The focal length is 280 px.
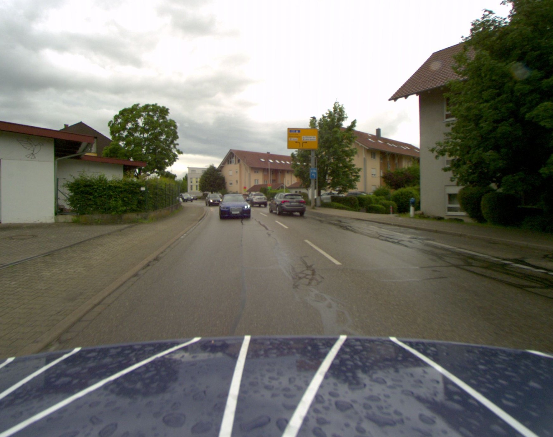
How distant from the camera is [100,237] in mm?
9574

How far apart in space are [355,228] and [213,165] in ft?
216

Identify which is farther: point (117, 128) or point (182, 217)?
point (117, 128)

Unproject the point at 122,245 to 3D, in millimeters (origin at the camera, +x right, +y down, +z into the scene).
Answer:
(-4821, 838, 8439)

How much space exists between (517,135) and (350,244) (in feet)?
19.6

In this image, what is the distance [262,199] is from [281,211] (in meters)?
12.0

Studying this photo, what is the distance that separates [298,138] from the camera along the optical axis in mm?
24180

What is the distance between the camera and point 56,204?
10.9m

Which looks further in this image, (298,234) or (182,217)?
(182,217)

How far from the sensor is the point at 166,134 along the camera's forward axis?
85.2 ft

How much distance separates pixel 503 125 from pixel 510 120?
1.14 meters

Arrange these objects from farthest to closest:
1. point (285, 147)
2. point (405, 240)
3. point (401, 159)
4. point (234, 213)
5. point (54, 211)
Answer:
point (401, 159) → point (285, 147) → point (234, 213) → point (54, 211) → point (405, 240)

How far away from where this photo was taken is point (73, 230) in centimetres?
1038

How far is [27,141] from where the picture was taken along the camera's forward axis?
394 inches

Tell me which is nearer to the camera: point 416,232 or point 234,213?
point 416,232

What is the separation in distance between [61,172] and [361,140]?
4065 centimetres

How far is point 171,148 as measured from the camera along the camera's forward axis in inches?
1079

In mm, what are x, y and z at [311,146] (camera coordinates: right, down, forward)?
(2865, -6227, 24494)

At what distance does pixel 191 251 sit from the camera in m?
7.98

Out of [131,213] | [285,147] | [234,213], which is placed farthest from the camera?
[285,147]

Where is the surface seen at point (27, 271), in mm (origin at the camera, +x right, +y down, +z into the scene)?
(-5087, 1083, 5387)

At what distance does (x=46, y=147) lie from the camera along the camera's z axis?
34.3 feet

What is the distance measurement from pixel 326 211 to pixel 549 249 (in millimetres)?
14955
